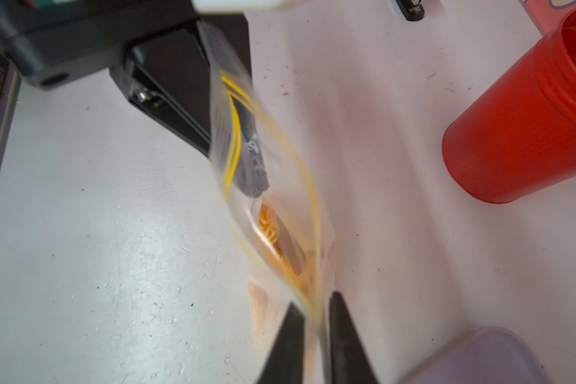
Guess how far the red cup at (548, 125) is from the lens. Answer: 199mm
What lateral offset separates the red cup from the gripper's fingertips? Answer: Right: 170mm
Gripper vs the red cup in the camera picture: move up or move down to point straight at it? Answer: Up
